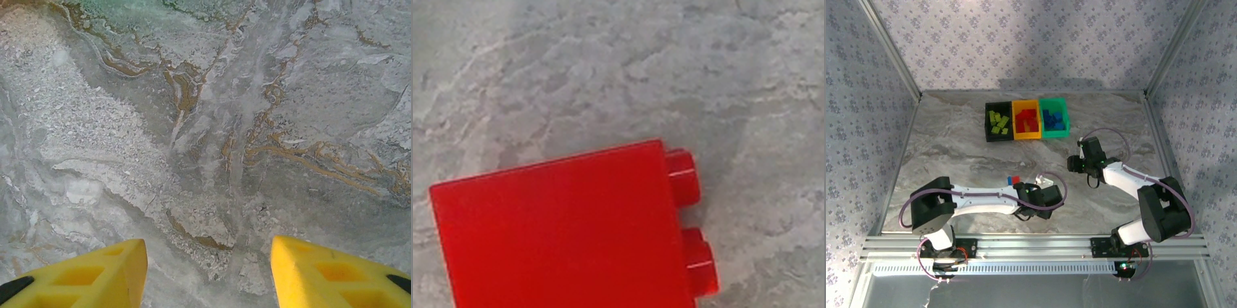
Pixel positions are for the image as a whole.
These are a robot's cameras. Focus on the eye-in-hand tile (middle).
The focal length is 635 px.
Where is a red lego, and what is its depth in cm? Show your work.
Pixel: (562, 254)
Endpoints: (449, 280), (699, 229)
Span in pixels = √((699 - 449)² + (280 - 229)²) = 255 px
True span ≈ 4.3 cm
Distance = focal length · true span / span in pixels = 635 · 4.3 / 255 = 10.7 cm
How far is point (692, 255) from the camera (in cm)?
10.9
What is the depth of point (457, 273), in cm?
10.3
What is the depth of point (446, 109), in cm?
13.1
